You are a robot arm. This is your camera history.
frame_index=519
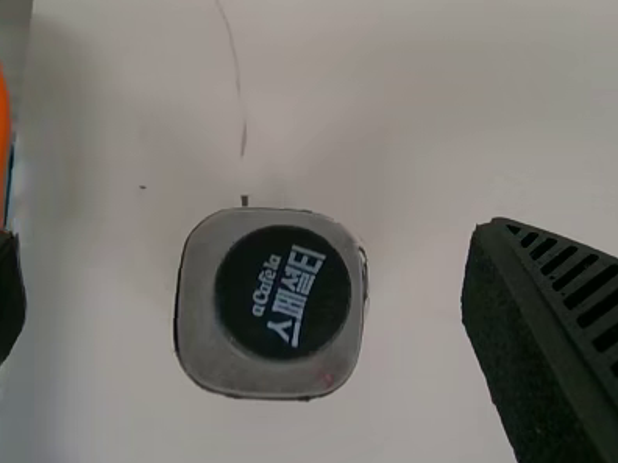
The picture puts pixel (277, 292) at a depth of 17.0 cm.
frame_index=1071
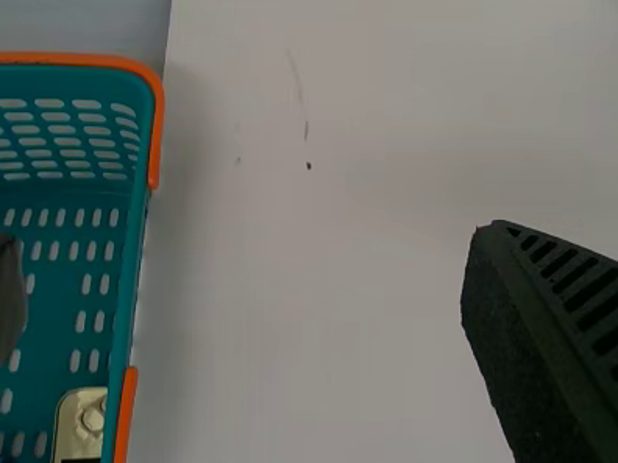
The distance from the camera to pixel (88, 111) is 52.4 cm.
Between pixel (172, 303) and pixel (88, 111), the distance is 19.8 cm.
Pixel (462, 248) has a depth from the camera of 48.1 cm.
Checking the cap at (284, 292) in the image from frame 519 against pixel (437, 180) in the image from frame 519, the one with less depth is the cap at (284, 292) in the image from frame 519.
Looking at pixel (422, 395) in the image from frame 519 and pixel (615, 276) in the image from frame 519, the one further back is pixel (422, 395) in the image from frame 519.
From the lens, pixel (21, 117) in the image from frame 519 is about 33.0 cm away.
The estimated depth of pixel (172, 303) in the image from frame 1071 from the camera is 45.2 cm.
